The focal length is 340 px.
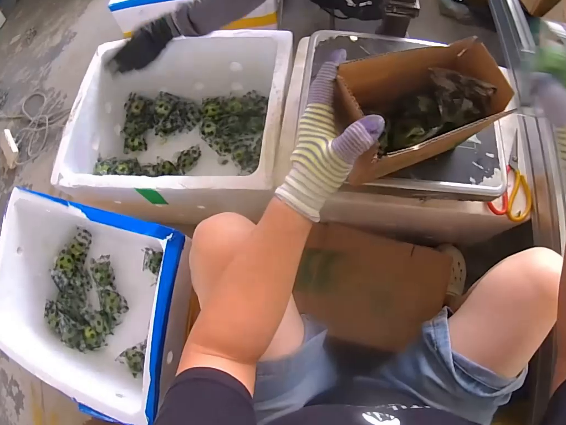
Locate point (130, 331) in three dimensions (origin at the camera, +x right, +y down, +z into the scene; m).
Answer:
(-0.413, 0.302, 0.793)

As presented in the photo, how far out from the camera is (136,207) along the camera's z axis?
70.9cm

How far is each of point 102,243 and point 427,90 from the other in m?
0.855

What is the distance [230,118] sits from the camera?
884 mm

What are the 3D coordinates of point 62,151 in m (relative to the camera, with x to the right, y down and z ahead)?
(-0.483, -0.125, 0.613)

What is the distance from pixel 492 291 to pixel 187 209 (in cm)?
57.9

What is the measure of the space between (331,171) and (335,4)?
0.688 meters

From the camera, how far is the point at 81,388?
532mm

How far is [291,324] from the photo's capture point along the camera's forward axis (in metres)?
0.468

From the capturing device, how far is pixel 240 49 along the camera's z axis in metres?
0.707

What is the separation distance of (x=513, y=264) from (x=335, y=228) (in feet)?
1.230

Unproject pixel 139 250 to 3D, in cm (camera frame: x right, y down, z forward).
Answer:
(-36.4, 9.1, 79.8)

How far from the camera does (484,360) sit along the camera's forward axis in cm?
36.5

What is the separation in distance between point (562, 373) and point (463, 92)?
0.356 meters

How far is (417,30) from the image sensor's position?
3.491ft

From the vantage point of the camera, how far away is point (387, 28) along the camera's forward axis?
21.99 inches

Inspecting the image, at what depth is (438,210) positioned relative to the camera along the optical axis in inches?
22.48
